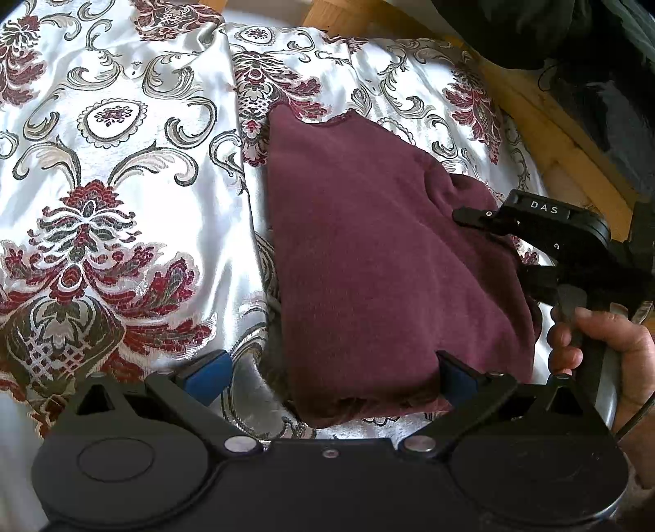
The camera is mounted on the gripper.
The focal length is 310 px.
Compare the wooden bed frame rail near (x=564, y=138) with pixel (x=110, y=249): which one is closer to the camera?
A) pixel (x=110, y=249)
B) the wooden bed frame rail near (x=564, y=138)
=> A)
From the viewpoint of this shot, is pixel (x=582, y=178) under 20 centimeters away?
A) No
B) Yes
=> A)
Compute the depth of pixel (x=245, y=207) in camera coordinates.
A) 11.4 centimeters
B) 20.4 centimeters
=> B)
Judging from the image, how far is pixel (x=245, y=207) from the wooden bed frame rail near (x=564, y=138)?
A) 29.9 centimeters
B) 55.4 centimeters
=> B)
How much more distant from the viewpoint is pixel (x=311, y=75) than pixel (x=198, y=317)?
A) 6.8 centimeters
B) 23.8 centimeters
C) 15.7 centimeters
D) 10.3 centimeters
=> C)
